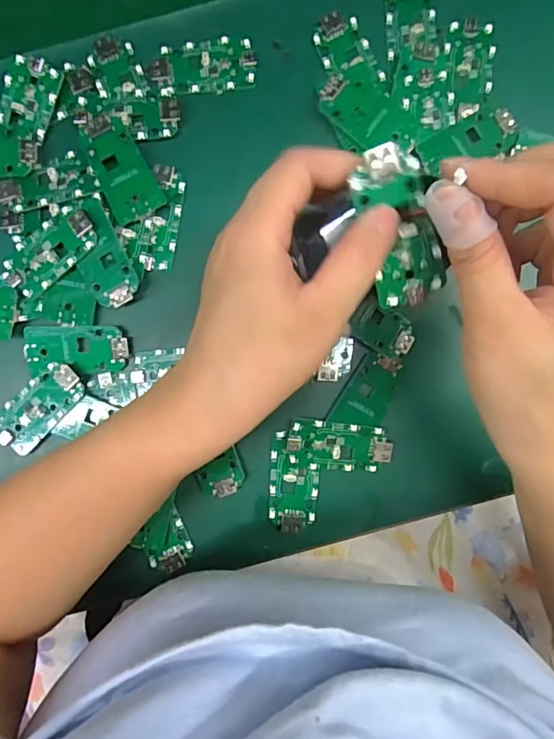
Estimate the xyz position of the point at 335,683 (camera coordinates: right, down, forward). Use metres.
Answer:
(0.018, 0.099, 0.149)

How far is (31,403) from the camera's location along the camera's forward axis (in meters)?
0.29

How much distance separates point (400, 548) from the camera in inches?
13.39

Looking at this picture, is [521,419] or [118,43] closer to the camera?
[521,419]

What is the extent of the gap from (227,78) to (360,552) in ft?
1.05

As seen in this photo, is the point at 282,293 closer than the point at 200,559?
Yes

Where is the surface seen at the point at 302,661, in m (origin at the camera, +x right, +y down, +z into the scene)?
(0.009, 0.108, 0.176)

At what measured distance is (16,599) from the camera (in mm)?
210

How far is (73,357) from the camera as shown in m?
0.29

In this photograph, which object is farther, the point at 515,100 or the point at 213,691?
the point at 515,100

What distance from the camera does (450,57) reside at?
0.29 metres

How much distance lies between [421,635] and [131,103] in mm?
325

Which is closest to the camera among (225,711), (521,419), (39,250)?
(225,711)

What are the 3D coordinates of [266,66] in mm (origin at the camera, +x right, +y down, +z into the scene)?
(-6, -188, 294)

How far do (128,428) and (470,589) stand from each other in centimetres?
30.1

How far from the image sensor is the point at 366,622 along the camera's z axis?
200 mm

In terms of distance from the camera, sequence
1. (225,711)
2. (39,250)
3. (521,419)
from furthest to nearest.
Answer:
(39,250), (521,419), (225,711)

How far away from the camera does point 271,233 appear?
177 millimetres

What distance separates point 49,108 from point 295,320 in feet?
0.76

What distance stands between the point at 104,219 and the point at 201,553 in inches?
8.44

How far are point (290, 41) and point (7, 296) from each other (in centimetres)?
23.4

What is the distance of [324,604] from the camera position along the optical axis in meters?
0.21

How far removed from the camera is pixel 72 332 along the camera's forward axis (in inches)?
11.47
